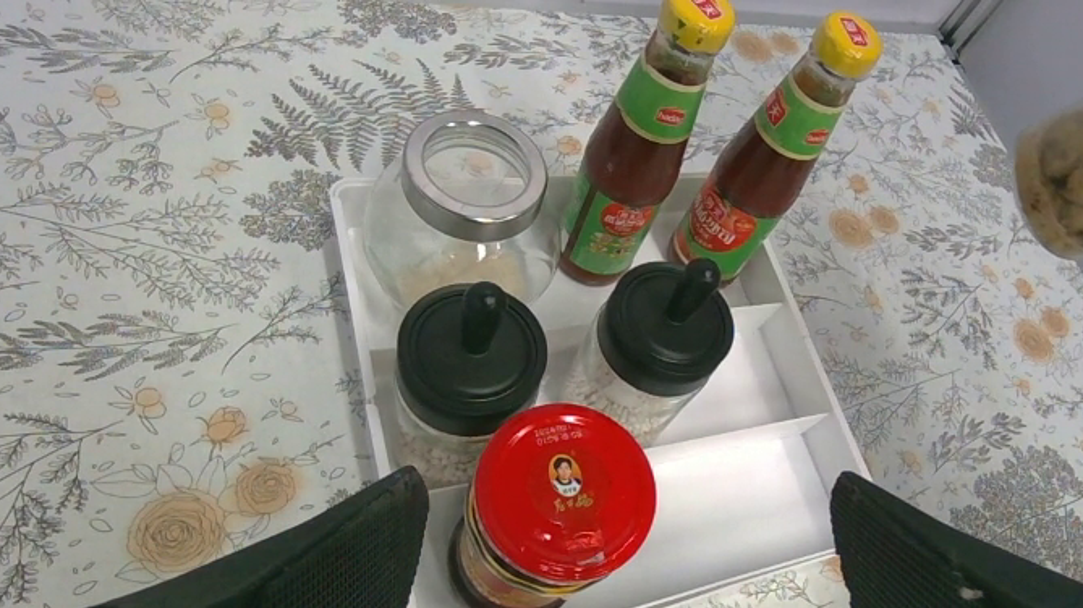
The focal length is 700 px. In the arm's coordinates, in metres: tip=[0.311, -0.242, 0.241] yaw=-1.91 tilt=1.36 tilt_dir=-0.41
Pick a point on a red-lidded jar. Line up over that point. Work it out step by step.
Red-lidded jar: pixel (554, 526)
Where the gripper would land: (536, 581)
Error right in the image ~ 0.003 m
Error up in the image ~ 0.017 m
Image right, in the arm's axes = (cos(yaw), sin(yaw)) = (cos(-1.91), sin(-1.91)) = (-0.333, -0.943)
Image up, in the arm's axes = (-sin(yaw), cos(yaw)) = (0.943, -0.333)
Move = error right * image right + error up * image up = 0.003 * (-0.333, -0.943) + 0.017 * (0.943, -0.333) = (0.015, -0.008) m
New position = tip + move = (0.311, -0.242) + (0.015, -0.008) = (0.326, -0.250) m
Distance to move = sqrt(0.015**2 + (-0.008)**2) = 0.017 m
Already lined up (within 0.02 m)? 0.017 < 0.02, so yes
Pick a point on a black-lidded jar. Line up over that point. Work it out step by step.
Black-lidded jar: pixel (473, 343)
Where the gripper would land: (536, 581)
Error right in the image ~ -0.030 m
Error up in the image ~ 0.092 m
Image right, in the arm's axes = (cos(yaw), sin(yaw)) = (cos(-1.91), sin(-1.91)) = (-0.333, -0.943)
Image up, in the arm's axes = (-sin(yaw), cos(yaw)) = (0.943, -0.333)
Move = error right * image right + error up * image up = -0.030 * (-0.333, -0.943) + 0.092 * (0.943, -0.333) = (0.097, -0.002) m
New position = tip + move = (0.311, -0.242) + (0.097, -0.002) = (0.408, -0.244) m
Distance to move = sqrt(0.097**2 + (-0.002)**2) = 0.097 m
Already lined up (within 0.02 m)? 0.097 >= 0.02, so no
